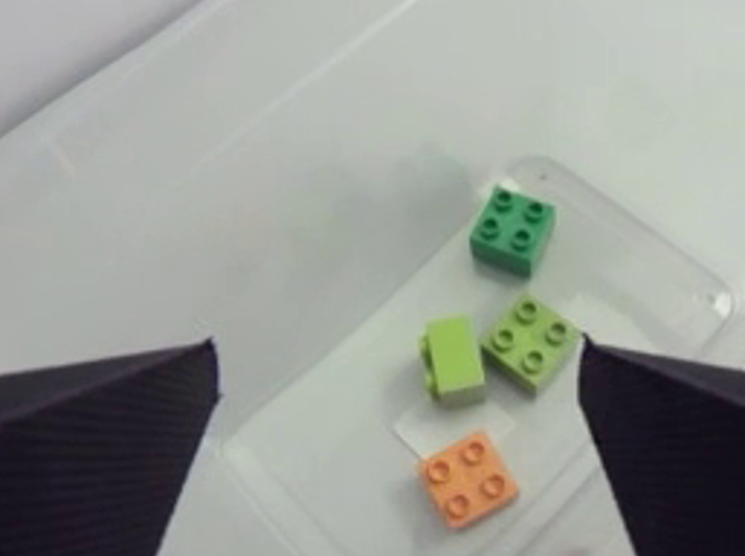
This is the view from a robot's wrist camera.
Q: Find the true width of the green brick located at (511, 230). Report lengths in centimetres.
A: 3.7 cm
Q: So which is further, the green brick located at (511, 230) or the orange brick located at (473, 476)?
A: the green brick
